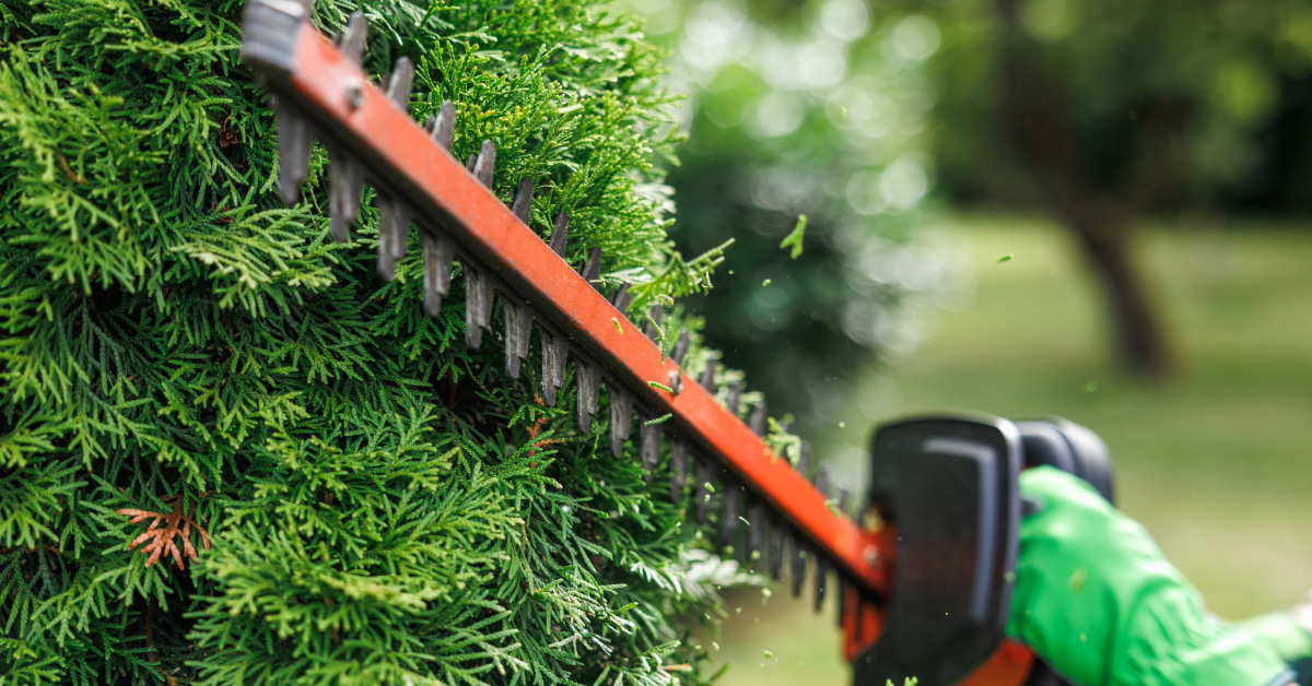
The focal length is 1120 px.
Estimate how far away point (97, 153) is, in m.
0.434
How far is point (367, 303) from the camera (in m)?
0.483
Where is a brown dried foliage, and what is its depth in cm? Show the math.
Location: (168, 531)
Edges: (118, 513), (209, 535)
Span in the image = sqrt((209 - 118)^2 + (535 - 513)^2) = 94 px
Physical span: about 3.8 cm
Depth = focal length * physical span / span in the image = 1120 * 3.8 / 94 = 45.3 cm
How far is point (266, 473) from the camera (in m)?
0.467
